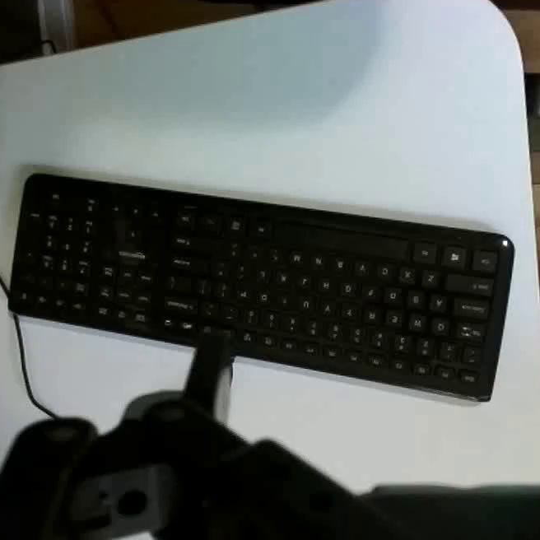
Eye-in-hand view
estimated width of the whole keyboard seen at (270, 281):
13.7 cm.
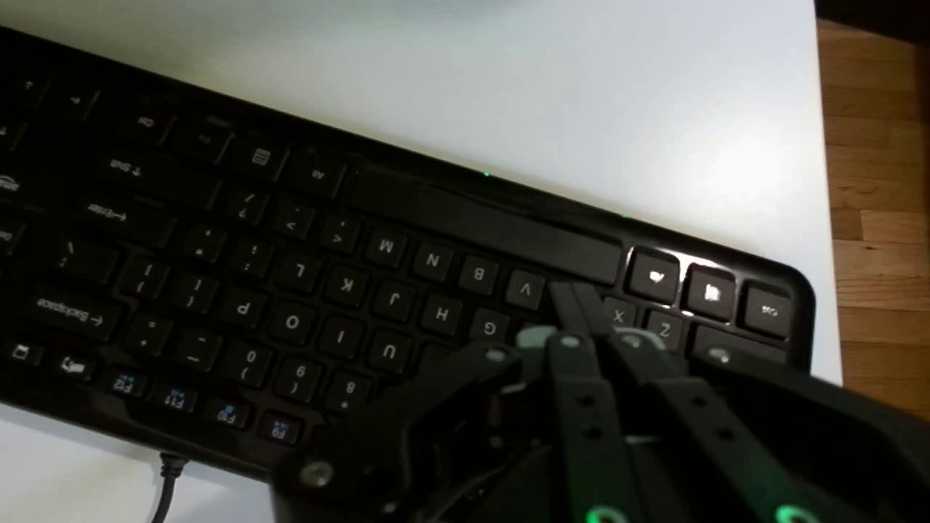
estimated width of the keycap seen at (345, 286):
1.4 cm.
